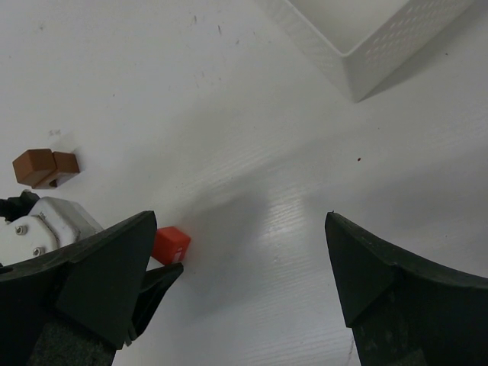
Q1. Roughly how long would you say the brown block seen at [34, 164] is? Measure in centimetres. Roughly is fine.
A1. 5 centimeters

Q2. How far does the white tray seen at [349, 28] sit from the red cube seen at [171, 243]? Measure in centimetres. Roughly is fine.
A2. 27 centimeters

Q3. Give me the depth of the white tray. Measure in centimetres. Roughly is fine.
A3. 27 centimeters

